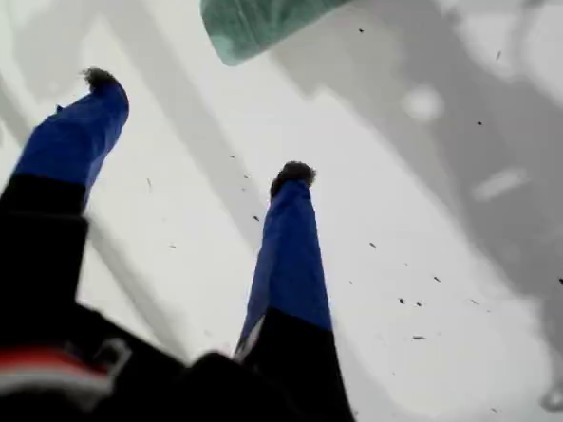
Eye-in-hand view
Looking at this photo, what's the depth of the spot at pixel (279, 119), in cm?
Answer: 22.5 centimetres
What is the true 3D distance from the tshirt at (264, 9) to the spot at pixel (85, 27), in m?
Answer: 0.111 metres
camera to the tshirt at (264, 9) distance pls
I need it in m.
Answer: 0.197 metres
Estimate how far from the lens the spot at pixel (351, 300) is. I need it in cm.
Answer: 27.1 centimetres
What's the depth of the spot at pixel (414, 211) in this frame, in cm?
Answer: 21.9 centimetres
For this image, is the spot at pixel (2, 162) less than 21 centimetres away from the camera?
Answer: no
